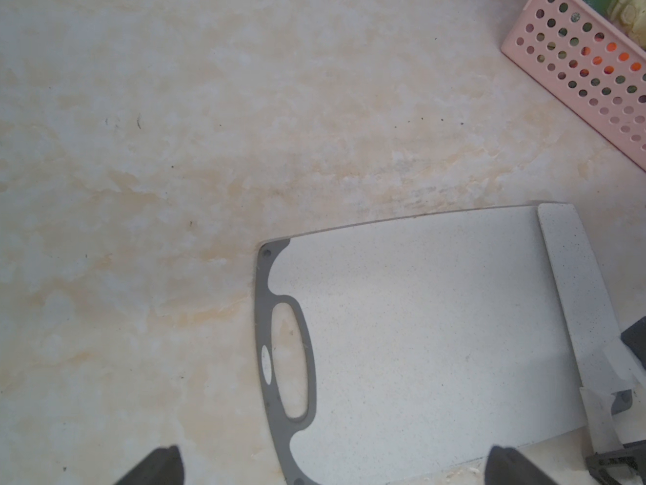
Input: The cutting board at (428, 341) is how far from the camera? A rough figure will do.
Output: 28 cm
Input: Of the knife at (575, 286) and pixel (145, 427), which sits deeper in the scene?
Output: the knife at (575, 286)
Input: Report the depth value at pixel (488, 149). A rough figure will do.
Output: 36 cm
Input: Can you tell how far pixel (593, 472) is from the camera? A rough figure will do.
Output: 26 cm
Input: Please give distance of pixel (429, 450) from the knife at (575, 286). A rough figure will do.
Output: 21 cm
Input: Give the depth of pixel (76, 270) relative to the camera. A rough figure will do.
Output: 26 cm
Input: Find the distance between pixel (560, 149) and the camera. A rough figure will do.
Output: 38 cm
